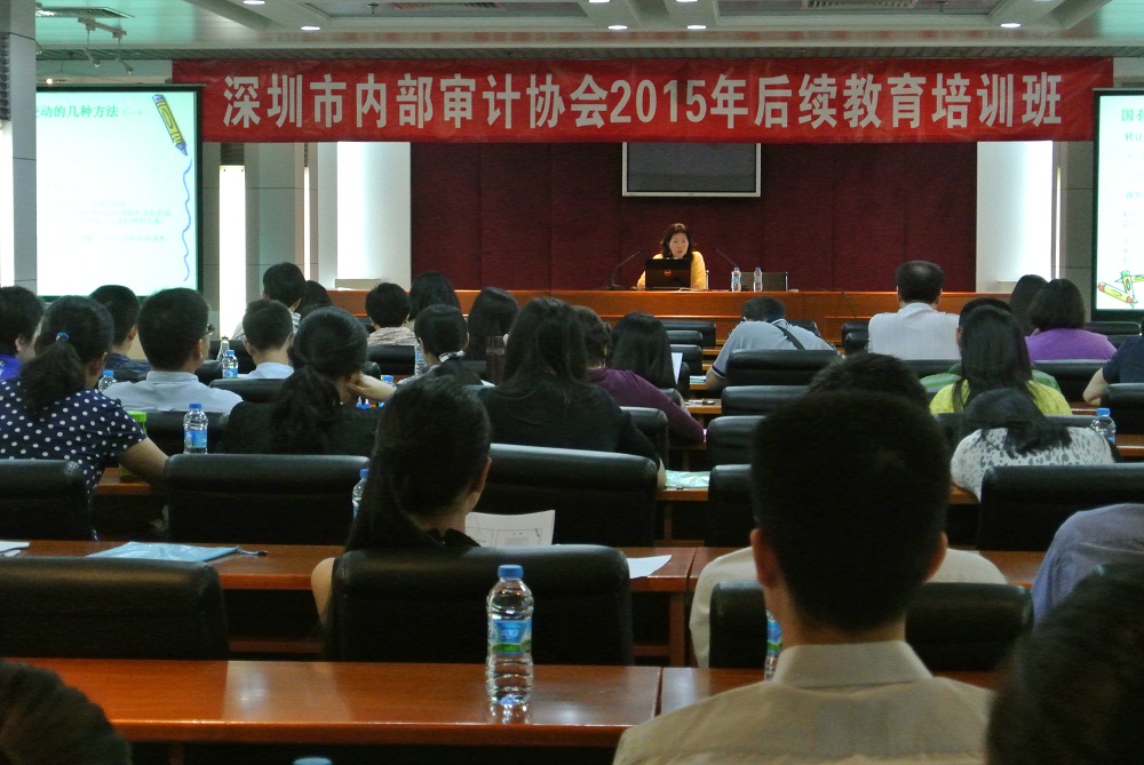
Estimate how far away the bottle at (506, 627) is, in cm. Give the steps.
Opposite edges: (510, 564), (509, 708)
Actual size across the view ≈ 18.8 cm
Size in the image = √((510 - 509)² + (708 - 564)²) = 144 px
Focal length ≈ 2570 px
Depth = focal length × actual size / size in the image = 2570 × 18.8 / 144 = 335.5 cm
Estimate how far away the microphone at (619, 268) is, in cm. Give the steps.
Opposite edges: (643, 249), (605, 288)
Actual size across the view ≈ 40.2 cm
Size in the image = √((643 - 605)² + (288 - 249)²) = 54 px
Depth = focal length × actual size / size in the image = 2570 × 40.2 / 54 = 1913.2 cm
